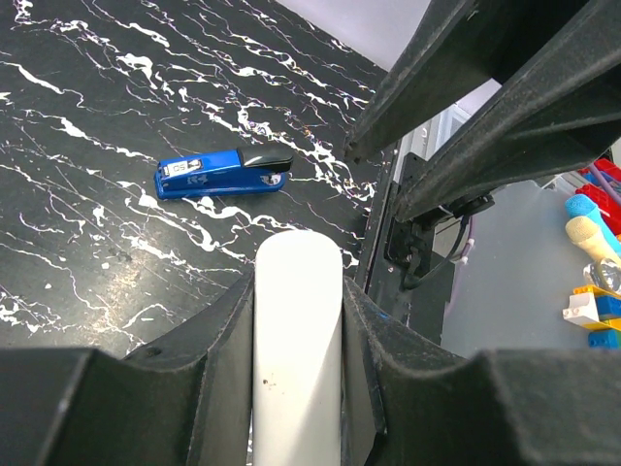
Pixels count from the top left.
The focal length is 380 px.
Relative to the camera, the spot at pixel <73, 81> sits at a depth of 418 millimeters.
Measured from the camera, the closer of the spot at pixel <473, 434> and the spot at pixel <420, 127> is the spot at pixel <473, 434>.
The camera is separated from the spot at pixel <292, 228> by 463 millimeters.
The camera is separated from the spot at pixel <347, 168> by 539 millimeters.
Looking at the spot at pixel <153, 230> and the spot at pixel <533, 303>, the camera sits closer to the spot at pixel <153, 230>.
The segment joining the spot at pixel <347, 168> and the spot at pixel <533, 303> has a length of 368 millimeters.
